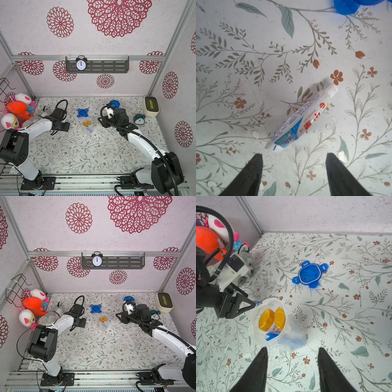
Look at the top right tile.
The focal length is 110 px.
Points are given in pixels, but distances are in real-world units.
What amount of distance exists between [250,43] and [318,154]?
153mm

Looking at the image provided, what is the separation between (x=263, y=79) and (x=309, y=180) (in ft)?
0.43

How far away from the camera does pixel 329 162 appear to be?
0.279 feet

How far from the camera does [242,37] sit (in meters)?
0.13

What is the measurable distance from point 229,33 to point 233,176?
16.7cm

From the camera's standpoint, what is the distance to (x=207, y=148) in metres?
0.14

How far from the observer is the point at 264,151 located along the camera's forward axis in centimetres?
14.0

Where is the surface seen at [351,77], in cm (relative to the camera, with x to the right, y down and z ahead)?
(7.0, -2.3, 13.0)

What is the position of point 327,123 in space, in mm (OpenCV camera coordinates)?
(42, 30, 135)

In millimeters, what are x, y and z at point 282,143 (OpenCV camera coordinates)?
(-13, 49, 127)

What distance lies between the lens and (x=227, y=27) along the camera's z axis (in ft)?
0.44

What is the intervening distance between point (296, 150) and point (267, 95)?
0.07 m

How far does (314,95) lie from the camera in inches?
5.25

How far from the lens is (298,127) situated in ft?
0.41

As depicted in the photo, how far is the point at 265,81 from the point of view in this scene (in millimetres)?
136

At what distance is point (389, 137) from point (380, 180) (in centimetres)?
5.3

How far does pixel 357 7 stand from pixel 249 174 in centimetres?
18.3

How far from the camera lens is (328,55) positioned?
0.13m
